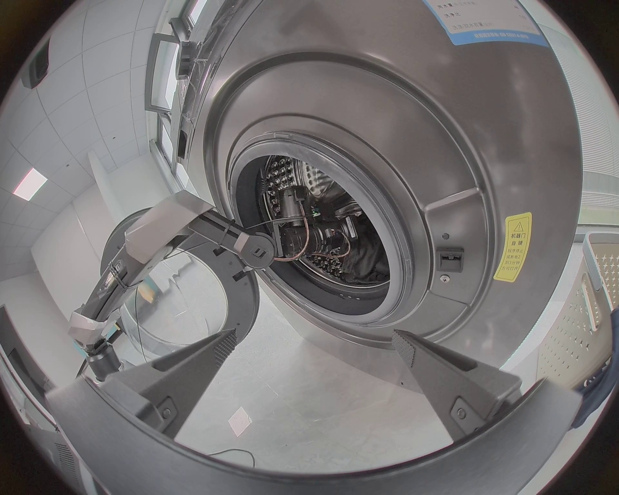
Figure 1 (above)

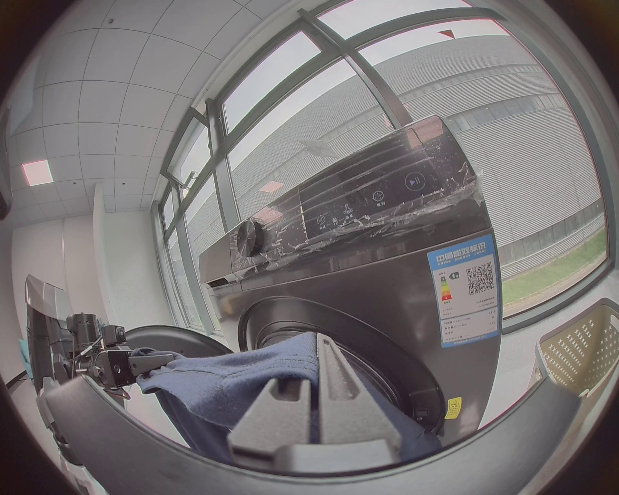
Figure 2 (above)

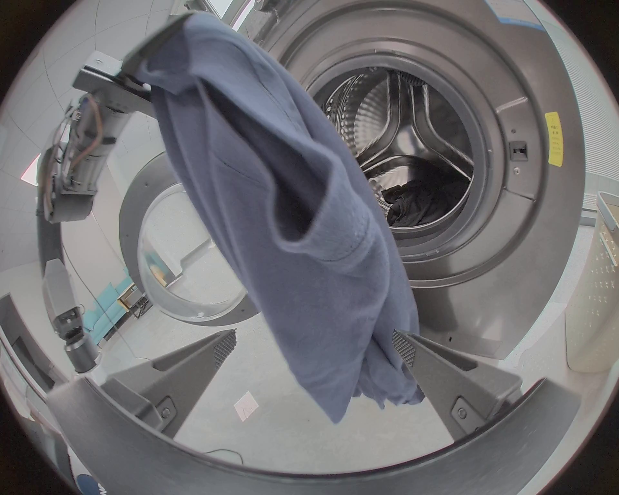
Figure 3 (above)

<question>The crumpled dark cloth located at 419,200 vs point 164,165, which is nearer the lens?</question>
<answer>Point 164,165.</answer>
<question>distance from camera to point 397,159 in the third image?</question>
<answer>16.3 in.</answer>
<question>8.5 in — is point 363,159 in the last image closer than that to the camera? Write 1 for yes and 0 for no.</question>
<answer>0</answer>
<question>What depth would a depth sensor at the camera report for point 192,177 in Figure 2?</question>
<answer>72.1 in.</answer>
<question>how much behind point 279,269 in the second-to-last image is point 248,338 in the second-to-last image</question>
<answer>4.4 in.</answer>
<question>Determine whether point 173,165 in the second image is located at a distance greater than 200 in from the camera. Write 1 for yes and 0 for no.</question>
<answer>0</answer>
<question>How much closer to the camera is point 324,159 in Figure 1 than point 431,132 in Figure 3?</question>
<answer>7.3 in.</answer>
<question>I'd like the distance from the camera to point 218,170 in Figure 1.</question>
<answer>10.0 in.</answer>
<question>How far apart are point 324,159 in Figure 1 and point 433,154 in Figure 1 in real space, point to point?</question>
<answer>3.1 in.</answer>
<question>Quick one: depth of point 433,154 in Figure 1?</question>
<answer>3.1 in.</answer>
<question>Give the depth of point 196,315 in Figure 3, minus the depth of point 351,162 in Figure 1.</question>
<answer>7.3 in.</answer>
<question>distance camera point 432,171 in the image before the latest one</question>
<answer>4.7 in.</answer>
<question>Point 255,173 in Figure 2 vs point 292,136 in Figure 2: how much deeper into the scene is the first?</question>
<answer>9.2 in.</answer>
